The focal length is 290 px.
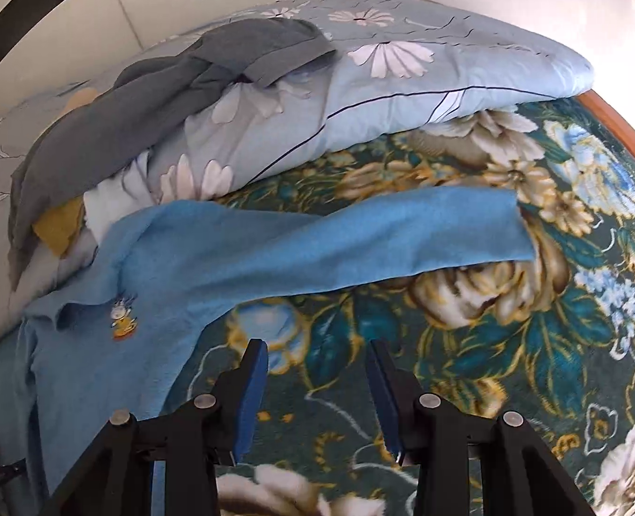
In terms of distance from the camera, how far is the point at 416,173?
280mm

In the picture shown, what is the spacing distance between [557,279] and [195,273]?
1.121 feet

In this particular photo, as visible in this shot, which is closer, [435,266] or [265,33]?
[435,266]

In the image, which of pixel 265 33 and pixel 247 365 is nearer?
pixel 247 365

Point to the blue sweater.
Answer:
(315, 250)

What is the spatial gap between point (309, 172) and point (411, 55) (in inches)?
8.54

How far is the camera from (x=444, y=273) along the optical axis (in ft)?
0.730

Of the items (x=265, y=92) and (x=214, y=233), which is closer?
(x=214, y=233)

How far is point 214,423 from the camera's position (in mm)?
68

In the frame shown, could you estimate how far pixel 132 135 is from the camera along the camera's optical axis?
277 mm

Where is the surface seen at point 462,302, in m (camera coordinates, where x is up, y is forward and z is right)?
(-0.034, 0.208, 0.116)

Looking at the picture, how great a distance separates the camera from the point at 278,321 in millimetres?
228

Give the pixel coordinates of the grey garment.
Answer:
(164, 105)

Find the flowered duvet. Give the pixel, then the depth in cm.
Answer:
(433, 67), 28.6 cm

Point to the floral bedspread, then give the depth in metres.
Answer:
(526,350), 0.178 metres

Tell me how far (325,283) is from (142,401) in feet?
0.664

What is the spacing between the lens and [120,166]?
27.8cm

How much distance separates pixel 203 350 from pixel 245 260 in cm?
8.6

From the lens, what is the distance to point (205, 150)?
0.284 metres

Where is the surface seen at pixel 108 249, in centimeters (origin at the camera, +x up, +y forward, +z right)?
(1.2, 25.1, -22.4)

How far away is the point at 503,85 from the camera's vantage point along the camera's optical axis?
0.283m
